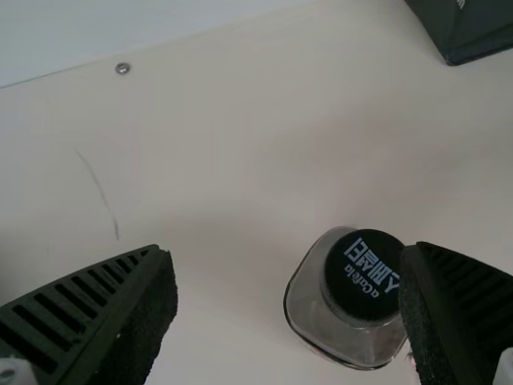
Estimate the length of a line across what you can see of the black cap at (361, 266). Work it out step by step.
Actual size ≈ 4.0 cm
Opposite edges: (357, 326), (364, 229)
Apparent size = √((364 − 357)² + (326 − 229)²) = 97 px
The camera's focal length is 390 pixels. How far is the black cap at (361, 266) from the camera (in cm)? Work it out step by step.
Depth = focal length × actual size ÷ apparent size = 390 × 4.0 ÷ 97 = 16.1 cm
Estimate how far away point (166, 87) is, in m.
0.38
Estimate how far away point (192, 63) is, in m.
0.39
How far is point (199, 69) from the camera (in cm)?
39.1
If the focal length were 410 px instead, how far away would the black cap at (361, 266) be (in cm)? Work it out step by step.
Depth = focal length × actual size ÷ apparent size = 410 × 4.0 ÷ 97 = 16.9 cm
